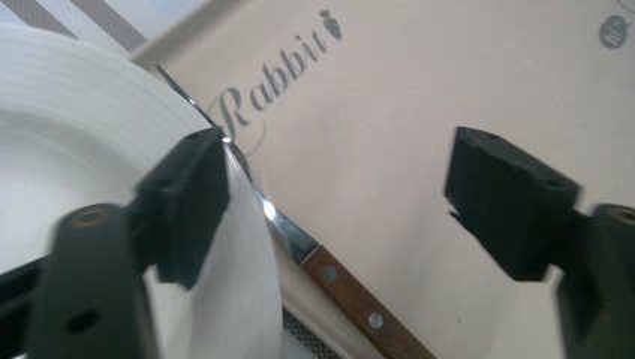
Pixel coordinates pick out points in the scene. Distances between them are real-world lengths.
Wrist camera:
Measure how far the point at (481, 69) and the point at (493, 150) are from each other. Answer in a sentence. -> A straight line from the point at (481, 69) to the point at (493, 150) would be 12.0 cm long.
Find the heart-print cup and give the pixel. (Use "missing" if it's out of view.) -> missing
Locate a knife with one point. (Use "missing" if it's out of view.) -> (352, 298)
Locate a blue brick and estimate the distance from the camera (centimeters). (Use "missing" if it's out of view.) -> missing
